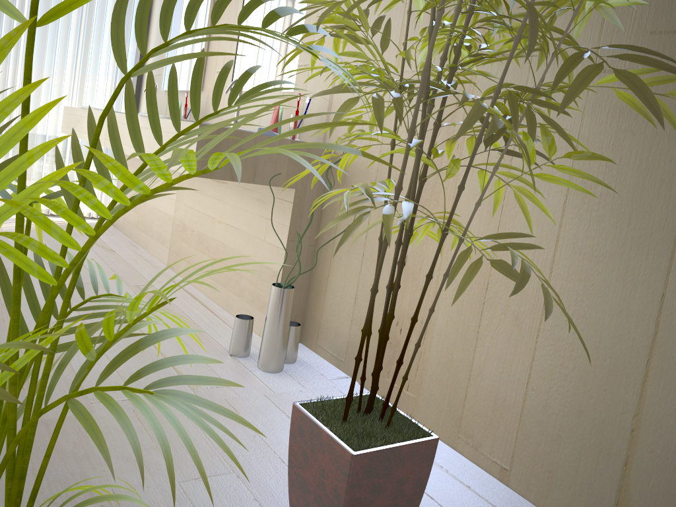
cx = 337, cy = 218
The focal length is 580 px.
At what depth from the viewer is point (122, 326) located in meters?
2.15

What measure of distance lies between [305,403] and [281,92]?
172 centimetres

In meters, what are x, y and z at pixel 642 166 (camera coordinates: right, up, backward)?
(0.65, 0.11, -1.25)

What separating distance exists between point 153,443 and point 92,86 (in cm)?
323

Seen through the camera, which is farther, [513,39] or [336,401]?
[336,401]

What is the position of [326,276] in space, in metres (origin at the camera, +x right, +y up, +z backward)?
(-0.04, -0.22, -2.18)

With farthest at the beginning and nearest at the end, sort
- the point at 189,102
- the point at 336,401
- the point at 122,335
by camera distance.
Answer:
the point at 189,102, the point at 336,401, the point at 122,335

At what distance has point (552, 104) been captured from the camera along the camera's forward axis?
95cm

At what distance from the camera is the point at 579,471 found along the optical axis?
132cm

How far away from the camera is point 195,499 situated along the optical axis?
121 centimetres

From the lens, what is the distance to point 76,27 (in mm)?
3879

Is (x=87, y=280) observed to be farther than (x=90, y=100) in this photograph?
No

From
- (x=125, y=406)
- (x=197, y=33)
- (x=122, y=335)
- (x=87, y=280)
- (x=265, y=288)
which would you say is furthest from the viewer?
(x=87, y=280)

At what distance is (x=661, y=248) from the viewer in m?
1.21

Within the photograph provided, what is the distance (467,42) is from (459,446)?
1070mm

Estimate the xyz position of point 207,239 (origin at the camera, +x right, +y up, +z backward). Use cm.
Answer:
(-62, -10, -277)

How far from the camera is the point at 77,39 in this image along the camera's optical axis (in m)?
3.88

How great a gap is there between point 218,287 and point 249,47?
3.87ft

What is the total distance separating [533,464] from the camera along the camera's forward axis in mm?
1414

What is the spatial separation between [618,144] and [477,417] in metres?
0.78

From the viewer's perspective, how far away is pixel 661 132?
4.02 feet

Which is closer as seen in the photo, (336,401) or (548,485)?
(336,401)

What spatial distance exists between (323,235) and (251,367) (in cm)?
56
